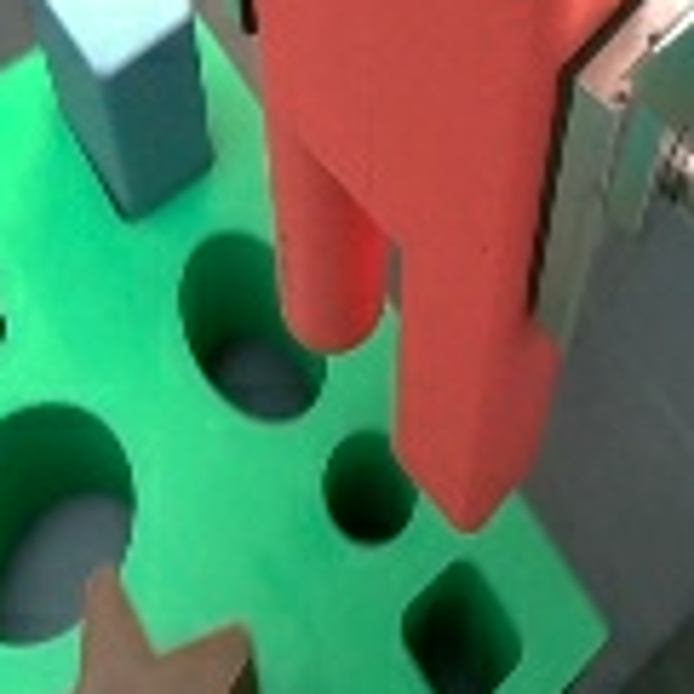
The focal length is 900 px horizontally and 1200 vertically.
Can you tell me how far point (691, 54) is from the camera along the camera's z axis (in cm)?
9.8

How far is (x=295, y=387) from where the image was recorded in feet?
1.030

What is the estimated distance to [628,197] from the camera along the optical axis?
11.0 cm

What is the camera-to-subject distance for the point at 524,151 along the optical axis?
4.41 inches

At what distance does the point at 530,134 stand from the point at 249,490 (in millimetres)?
157

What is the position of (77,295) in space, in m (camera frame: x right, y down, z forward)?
(-0.082, -0.012, 0.274)

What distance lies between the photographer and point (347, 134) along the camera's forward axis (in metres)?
0.141

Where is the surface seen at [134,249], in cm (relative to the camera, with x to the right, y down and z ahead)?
(-6.6, -2.3, 28.0)

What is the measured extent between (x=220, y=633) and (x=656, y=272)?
0.221m

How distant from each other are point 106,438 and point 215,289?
0.188 ft

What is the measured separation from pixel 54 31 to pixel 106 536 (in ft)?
0.392

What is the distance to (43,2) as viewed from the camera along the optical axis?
255 millimetres

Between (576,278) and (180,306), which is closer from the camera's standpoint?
(576,278)

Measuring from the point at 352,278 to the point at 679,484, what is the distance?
177mm

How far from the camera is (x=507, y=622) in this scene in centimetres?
24.3

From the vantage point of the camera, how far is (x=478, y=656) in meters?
0.272

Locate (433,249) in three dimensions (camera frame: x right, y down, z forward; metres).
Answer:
(0.013, -0.011, 0.137)

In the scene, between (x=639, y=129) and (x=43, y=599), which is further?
(x=43, y=599)

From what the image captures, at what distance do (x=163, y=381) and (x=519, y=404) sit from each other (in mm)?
134

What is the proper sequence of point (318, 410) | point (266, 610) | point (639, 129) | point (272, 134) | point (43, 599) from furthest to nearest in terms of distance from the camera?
point (43, 599), point (318, 410), point (266, 610), point (272, 134), point (639, 129)

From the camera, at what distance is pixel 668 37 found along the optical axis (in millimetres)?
99

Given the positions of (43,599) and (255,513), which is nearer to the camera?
(255,513)

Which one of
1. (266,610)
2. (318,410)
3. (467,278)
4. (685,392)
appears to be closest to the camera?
(467,278)
